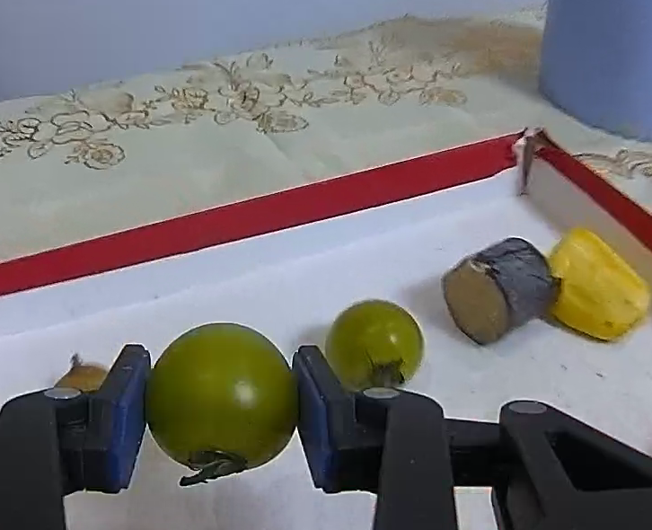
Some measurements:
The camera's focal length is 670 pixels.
Of point (4, 42) and point (133, 361), the one with the larger depth is point (4, 42).
Of point (12, 512) and point (631, 376), the one with the larger depth is point (631, 376).
Of point (526, 307) and point (116, 92), the one with the larger depth is point (116, 92).
The camera sees point (316, 306) at a depth of 0.28 m.
The segment joining point (316, 306) and point (116, 92) has a length of 0.27 m.
Between point (12, 512) and point (4, 42), the distance is 1.17 m.
